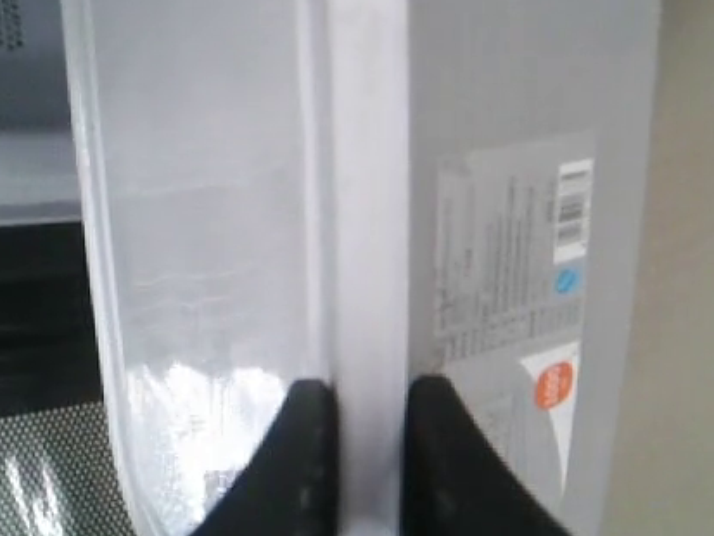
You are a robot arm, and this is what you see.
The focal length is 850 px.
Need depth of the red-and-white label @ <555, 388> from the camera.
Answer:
The depth is 13.9 cm.
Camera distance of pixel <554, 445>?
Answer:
The camera is 14.3 cm from pixel <554, 445>.
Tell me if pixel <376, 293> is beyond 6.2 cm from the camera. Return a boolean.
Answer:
True
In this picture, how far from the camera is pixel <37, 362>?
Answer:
About 30.3 cm from the camera.
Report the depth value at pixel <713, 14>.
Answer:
I'd say 18.8 cm.
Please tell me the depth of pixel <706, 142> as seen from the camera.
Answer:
19.3 cm, roughly.
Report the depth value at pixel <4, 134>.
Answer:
Close to 30.5 cm.
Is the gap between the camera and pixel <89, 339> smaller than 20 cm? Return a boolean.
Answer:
False
